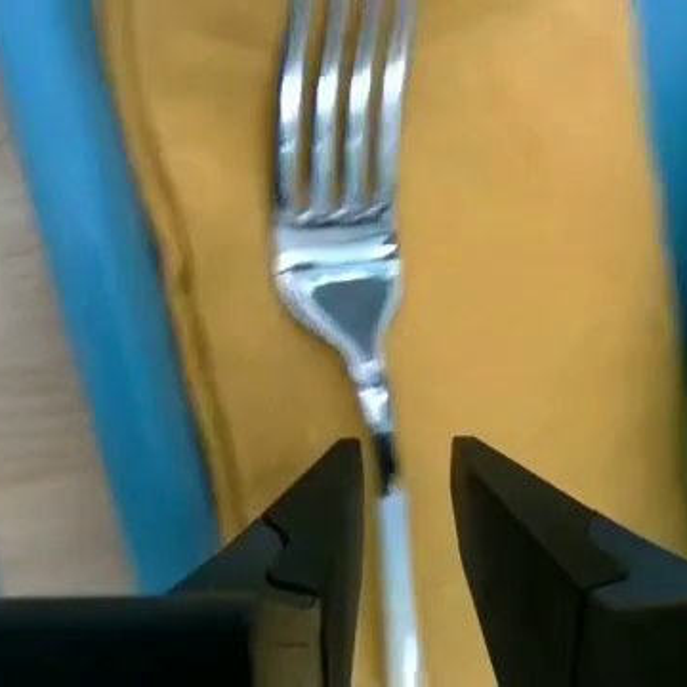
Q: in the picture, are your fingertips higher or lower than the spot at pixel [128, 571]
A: higher
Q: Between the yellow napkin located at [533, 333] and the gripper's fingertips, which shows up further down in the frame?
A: the gripper's fingertips
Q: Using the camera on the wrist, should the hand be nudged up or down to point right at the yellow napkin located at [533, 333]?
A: up
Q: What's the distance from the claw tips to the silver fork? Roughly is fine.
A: 41 mm
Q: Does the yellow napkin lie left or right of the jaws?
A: right
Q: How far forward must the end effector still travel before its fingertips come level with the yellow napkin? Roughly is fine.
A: 34 mm
